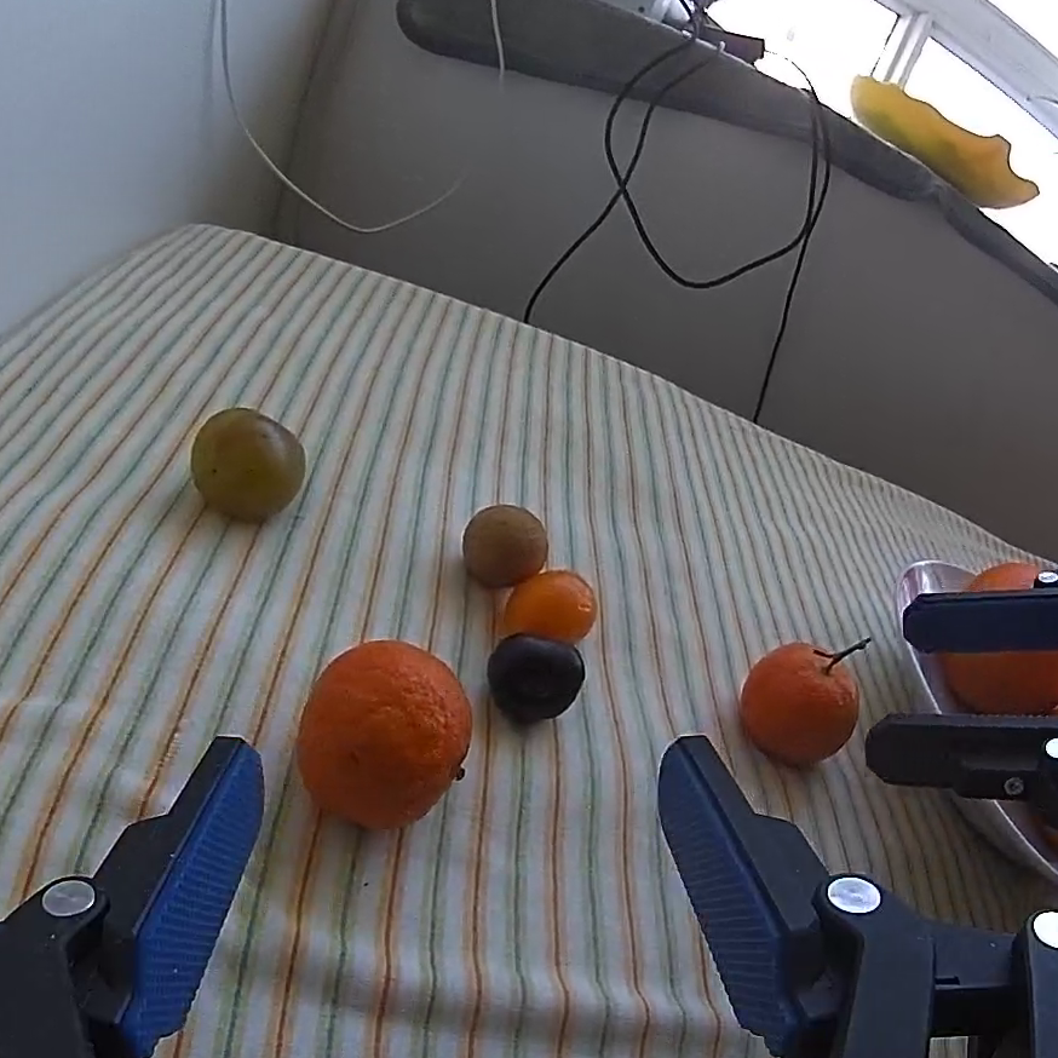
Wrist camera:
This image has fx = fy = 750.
The vector from the bowl located at (1005, 823) to the bigger orange located at (386, 720) has a length of 18.6 centimeters.
